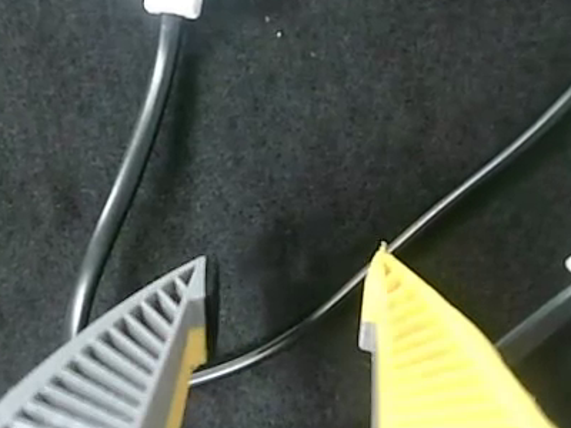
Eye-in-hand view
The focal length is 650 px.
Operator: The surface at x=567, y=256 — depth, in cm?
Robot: 12.4 cm
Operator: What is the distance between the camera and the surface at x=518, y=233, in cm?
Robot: 12.6 cm
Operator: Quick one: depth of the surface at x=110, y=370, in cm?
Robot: 9.7 cm
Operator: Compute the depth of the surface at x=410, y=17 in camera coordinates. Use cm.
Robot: 12.9 cm
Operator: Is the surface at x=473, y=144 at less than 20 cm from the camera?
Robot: yes
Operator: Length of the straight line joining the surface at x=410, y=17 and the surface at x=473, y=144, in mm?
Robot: 28 mm
